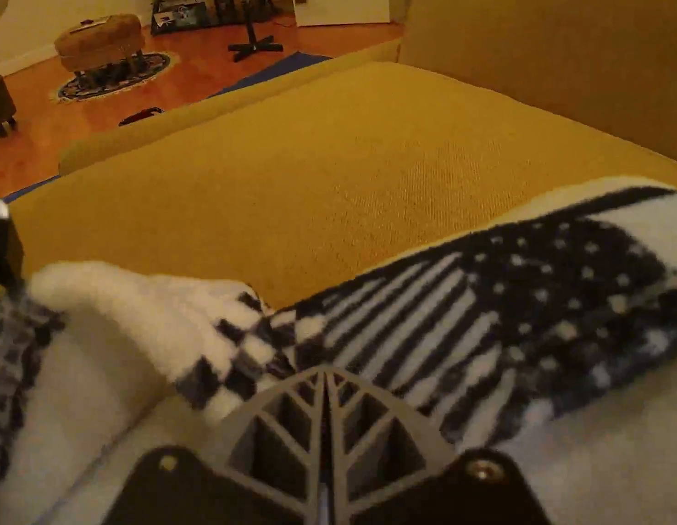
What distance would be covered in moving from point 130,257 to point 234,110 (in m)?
0.367

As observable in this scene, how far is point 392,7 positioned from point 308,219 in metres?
3.368

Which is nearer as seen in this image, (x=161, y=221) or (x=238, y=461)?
(x=238, y=461)

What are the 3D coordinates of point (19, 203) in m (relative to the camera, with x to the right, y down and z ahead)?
(-0.369, -0.068, 0.474)

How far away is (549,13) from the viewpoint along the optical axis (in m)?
0.502

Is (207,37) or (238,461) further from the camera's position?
(207,37)

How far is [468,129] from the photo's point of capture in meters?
0.468

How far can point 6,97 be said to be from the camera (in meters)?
2.604

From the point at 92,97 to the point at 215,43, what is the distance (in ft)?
3.743

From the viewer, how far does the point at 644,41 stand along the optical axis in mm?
419

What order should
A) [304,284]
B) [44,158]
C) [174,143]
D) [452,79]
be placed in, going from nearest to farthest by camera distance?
1. [304,284]
2. [174,143]
3. [452,79]
4. [44,158]

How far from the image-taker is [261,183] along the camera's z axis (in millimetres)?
425

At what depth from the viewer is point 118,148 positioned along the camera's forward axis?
0.608 m

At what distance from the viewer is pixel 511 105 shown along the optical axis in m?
0.513

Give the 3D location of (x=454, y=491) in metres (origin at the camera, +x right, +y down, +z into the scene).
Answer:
(0.019, 0.037, 0.070)

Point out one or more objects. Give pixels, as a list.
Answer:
- flag-patterned panel [541, 309]

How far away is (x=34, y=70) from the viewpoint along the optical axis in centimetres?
384.9

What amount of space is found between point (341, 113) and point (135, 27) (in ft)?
10.425
